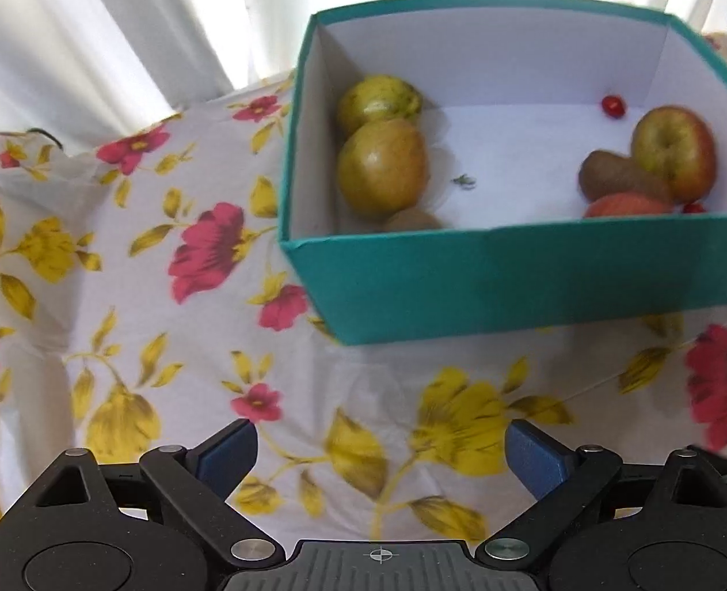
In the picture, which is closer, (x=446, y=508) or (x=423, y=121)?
(x=446, y=508)

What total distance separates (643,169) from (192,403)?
1.092ft

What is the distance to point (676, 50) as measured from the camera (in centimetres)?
23.3

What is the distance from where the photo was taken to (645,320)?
0.756ft

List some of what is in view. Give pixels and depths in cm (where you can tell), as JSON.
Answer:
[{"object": "flowered tablecloth", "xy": [107, 298], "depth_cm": 31.2}, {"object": "teal box", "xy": [538, 280], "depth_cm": 18.6}, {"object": "red fruit", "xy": [627, 206]}, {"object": "red-yellow apple", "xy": [674, 151], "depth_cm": 22.1}, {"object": "kiwi", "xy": [622, 174], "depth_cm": 23.4}]

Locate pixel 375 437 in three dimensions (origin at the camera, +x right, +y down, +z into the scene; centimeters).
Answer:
(0.6, 7.9, 23.1)

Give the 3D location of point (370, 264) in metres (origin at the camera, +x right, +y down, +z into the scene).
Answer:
(0.003, -0.013, 0.173)

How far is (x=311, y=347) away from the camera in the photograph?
0.856 feet

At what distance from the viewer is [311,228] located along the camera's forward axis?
0.216m

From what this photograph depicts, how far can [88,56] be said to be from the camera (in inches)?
13.40

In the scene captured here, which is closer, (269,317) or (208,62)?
(269,317)

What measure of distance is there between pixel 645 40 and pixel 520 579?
1.241 feet

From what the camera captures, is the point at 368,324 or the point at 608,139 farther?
the point at 608,139

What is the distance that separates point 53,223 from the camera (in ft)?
1.043

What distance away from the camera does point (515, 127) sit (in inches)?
12.47

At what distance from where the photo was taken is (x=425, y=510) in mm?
208

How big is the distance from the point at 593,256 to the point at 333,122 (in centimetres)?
21.3
